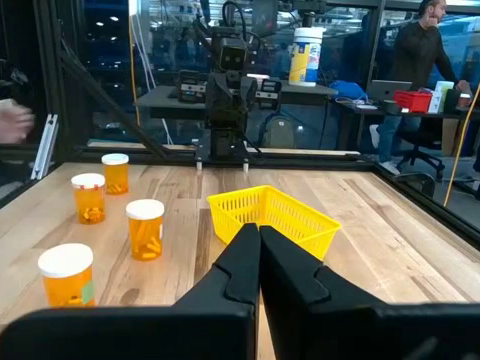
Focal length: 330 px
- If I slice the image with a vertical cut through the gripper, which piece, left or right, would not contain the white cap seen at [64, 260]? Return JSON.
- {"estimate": "right"}
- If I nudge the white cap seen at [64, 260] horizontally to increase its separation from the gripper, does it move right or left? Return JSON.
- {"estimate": "left"}
